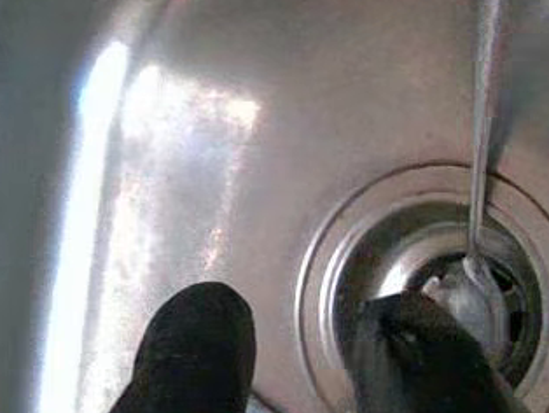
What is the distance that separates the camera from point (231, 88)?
31.1 cm

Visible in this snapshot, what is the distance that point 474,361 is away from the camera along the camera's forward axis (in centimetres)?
7.6

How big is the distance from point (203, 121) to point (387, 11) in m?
0.093

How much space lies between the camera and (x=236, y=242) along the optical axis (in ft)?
0.980

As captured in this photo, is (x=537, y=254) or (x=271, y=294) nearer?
(x=537, y=254)

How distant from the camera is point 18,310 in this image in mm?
317

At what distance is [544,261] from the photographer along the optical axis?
23.2 cm

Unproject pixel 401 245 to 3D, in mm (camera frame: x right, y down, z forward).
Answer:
(47, 15, 264)

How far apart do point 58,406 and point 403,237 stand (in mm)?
179

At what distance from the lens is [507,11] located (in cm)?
24.6

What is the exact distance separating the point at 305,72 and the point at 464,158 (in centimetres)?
7.7

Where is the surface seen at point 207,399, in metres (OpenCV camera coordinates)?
(-0.007, 0.020, 0.070)

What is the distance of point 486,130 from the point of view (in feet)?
0.805

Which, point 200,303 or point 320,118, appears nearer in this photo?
point 200,303

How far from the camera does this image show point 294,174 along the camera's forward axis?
11.42 inches

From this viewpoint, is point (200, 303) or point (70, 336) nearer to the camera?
point (200, 303)

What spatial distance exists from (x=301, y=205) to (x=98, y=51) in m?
0.125
